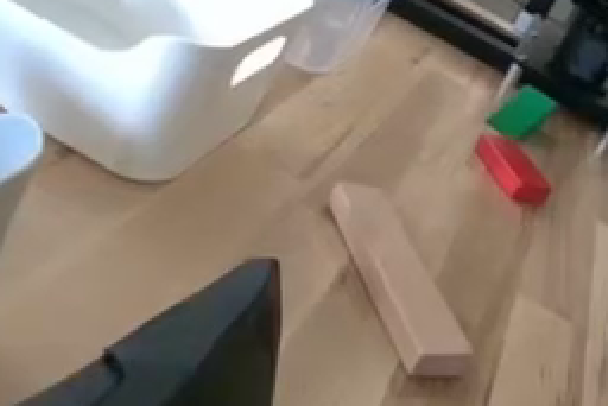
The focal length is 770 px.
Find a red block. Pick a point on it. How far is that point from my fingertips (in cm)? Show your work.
Where the fingertips would meet: at (461, 301), depth ≈ 11.0 cm
Red block: at (518, 179), depth ≈ 51.4 cm
Forward = object depth − fingertip depth = 51.4 − 11.0 = 40.4 cm
Right of the fingertips ≈ 7.6 cm
Down from the fingertips ≈ -1.1 cm
Straight-line distance = √(forward² + right² + down²) = √(40.4² + 7.6² + (-1.1)²) = 41.1 cm
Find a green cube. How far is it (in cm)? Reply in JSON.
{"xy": [530, 108], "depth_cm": 62.5}
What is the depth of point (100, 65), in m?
0.33
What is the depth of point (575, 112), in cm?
72.1
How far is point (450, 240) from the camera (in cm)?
43.8
